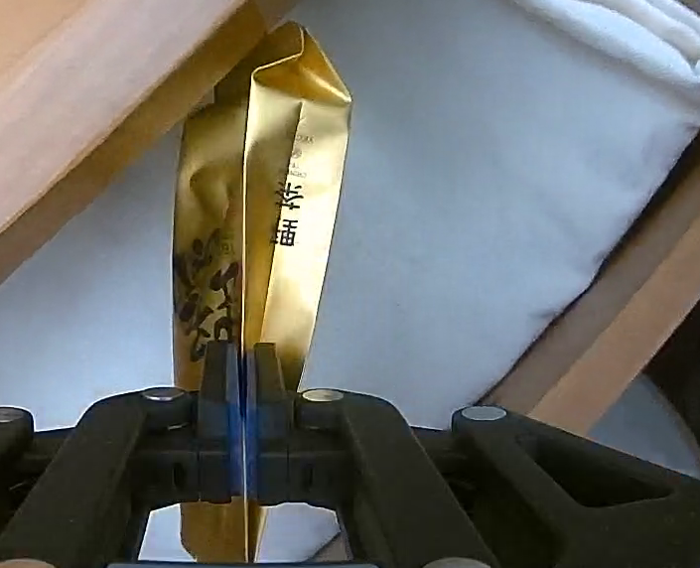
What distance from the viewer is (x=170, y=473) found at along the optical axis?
99mm

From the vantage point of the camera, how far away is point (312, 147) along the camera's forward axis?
140 mm

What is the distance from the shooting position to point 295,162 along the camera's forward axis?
0.139m

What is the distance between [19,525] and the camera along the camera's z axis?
2.63 inches

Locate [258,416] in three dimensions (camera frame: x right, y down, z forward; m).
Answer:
(-0.013, 0.020, 0.108)

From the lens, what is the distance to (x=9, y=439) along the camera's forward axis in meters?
0.086

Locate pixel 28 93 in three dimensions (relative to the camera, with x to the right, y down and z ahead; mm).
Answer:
(-72, -42, 151)

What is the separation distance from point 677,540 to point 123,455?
63 mm

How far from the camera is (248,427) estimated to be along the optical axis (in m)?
0.108

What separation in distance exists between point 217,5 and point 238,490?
107 mm

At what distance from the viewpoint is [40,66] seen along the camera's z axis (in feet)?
0.496

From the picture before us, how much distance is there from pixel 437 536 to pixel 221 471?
4.1 cm

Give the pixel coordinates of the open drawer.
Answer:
(693, 231)

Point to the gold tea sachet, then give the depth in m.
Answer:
(271, 211), 0.138 m

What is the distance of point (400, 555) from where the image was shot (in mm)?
67
